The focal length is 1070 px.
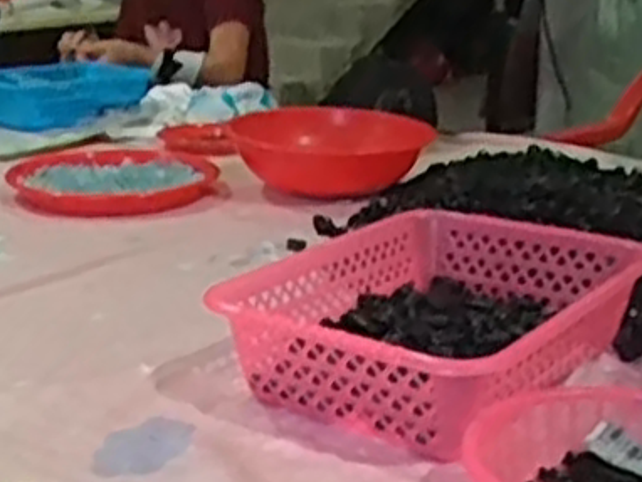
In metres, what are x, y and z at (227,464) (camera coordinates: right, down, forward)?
(-0.055, 0.132, 0.635)

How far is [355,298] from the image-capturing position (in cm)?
82.3

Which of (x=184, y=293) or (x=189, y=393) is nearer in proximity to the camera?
(x=189, y=393)

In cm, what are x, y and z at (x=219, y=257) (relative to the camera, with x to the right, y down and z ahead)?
(-9.4, 1.6, 99.2)

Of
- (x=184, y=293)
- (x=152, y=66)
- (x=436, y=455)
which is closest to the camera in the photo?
(x=436, y=455)

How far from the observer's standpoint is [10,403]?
0.698 meters

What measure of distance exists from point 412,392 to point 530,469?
0.080 m

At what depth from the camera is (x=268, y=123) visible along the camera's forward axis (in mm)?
1251

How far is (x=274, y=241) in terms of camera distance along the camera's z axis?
1.039 metres

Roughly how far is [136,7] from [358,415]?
1.409m

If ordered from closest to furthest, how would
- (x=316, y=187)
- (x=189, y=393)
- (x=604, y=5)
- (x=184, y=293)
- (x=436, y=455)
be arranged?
(x=436, y=455) → (x=189, y=393) → (x=184, y=293) → (x=316, y=187) → (x=604, y=5)

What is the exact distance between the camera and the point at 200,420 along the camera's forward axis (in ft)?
2.251

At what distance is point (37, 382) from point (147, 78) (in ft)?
3.433

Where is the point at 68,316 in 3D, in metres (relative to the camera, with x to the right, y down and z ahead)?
(-0.206, 0.062, 0.862)

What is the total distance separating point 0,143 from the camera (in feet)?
4.845

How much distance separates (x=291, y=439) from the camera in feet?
2.201

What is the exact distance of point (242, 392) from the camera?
72.1 cm

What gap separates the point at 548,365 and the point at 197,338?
0.846 ft

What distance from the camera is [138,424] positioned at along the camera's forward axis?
677mm

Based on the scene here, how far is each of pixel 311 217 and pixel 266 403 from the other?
41.0 centimetres

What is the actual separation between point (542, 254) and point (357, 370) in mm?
262

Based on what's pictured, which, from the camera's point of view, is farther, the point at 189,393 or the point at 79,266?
the point at 79,266
